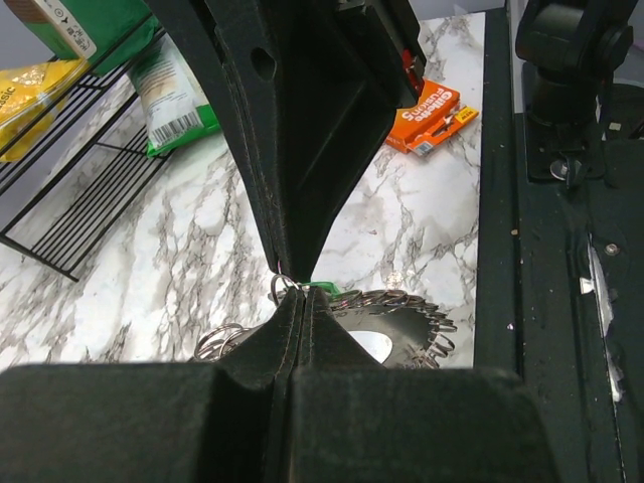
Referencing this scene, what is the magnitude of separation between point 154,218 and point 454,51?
0.490 m

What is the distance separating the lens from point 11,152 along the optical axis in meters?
0.424

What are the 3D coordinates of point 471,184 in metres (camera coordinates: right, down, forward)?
(0.162, -0.068, 0.433)

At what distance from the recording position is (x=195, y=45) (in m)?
0.125

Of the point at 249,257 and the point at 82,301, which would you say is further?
the point at 82,301

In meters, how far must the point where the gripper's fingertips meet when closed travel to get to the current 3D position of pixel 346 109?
0.071

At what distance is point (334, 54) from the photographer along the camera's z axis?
134mm

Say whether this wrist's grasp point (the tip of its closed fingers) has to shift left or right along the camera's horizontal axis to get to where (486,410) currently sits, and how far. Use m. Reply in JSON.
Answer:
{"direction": "right", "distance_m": 0.019}

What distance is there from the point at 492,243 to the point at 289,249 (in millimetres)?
306

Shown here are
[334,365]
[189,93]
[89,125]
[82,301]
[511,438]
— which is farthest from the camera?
[89,125]

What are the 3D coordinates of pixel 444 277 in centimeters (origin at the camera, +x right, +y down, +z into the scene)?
(11.7, 3.0, 38.4)

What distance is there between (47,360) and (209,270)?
8.61 inches

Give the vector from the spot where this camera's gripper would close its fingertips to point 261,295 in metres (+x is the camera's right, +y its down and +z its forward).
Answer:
(-0.063, 0.035, 0.281)

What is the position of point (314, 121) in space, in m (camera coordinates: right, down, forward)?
(-0.004, -0.046, 0.144)

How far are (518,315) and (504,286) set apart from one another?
0.030 metres

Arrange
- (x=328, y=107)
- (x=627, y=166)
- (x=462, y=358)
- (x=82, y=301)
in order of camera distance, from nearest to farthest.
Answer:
(x=328, y=107) < (x=462, y=358) < (x=627, y=166) < (x=82, y=301)

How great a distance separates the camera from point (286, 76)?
0.403ft

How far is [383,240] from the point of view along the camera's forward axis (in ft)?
1.394

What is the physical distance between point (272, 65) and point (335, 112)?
0.117 feet

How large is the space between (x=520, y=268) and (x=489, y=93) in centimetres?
25.9

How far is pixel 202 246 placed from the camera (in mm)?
493

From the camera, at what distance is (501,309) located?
0.355 metres

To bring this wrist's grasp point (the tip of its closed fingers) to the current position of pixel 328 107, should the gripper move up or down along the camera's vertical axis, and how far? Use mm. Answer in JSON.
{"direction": "up", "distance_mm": 71}

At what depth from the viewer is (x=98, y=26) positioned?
0.469 meters

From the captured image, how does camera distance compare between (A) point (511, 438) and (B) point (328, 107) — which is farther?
(B) point (328, 107)

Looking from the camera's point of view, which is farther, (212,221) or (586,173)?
(212,221)

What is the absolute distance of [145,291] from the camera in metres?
0.477
